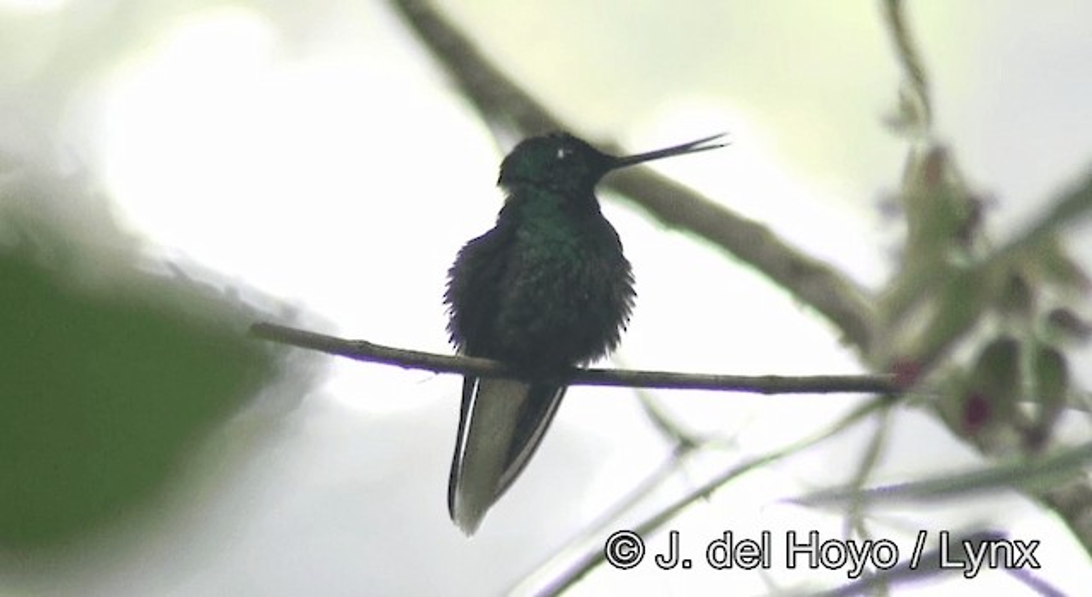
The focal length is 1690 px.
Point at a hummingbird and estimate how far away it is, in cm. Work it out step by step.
Pixel: (536, 307)
Endpoints: (464, 533), (587, 144)
Size in the image = √((587 − 464)² + (533 − 144)²) = 408 px
Physical size ≈ 10.3 cm
Distance from the camera = focal length × physical size ÷ size in the image = 1690 × 10.3 ÷ 408 = 42.7 cm
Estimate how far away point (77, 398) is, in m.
0.19
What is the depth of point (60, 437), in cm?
19.2
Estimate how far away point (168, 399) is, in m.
0.19
